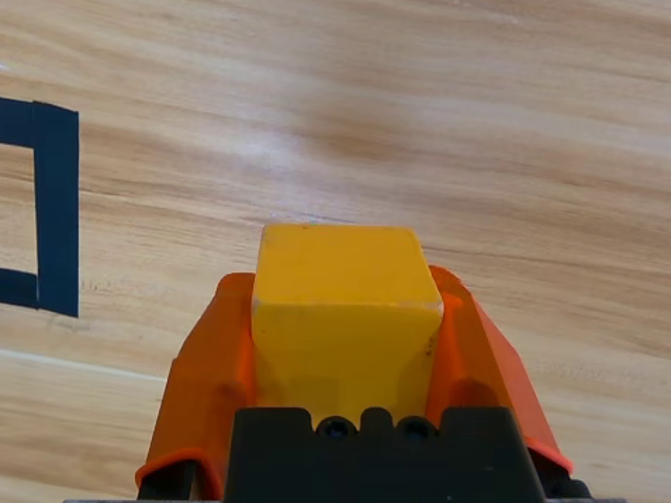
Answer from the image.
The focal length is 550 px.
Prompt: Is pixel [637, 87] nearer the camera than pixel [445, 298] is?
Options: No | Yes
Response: No

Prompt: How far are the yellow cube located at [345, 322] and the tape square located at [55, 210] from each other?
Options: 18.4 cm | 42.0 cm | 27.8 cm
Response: 18.4 cm

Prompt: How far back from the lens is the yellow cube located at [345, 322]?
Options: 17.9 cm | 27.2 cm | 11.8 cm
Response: 11.8 cm

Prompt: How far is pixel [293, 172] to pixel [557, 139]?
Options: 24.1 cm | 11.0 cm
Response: 11.0 cm

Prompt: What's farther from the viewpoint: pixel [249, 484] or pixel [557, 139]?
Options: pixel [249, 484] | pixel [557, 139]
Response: pixel [557, 139]

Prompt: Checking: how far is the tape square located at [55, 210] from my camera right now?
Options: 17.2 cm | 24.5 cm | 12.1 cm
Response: 24.5 cm

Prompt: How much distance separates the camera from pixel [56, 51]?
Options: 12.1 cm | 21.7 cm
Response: 21.7 cm

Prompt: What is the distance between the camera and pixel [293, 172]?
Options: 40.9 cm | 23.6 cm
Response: 23.6 cm

